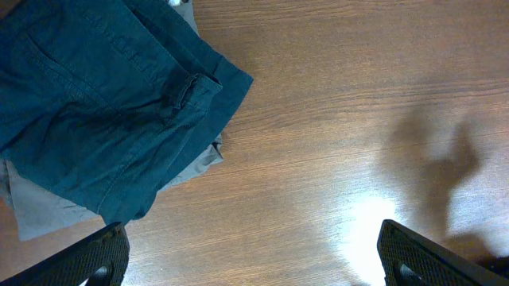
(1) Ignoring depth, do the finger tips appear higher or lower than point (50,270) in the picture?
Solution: In the picture, the finger tips appear higher than point (50,270).
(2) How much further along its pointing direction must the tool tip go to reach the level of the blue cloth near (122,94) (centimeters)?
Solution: In the pointing direction, the distance still to close between the jaws and the blue cloth near (122,94) is 22.7 cm.
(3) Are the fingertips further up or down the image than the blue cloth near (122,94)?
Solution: In the image, the fingertips appear further down.
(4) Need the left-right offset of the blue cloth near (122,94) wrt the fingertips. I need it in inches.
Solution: To line the gripper up with the blue cloth near (122,94), it needs to move 6.2 in left.
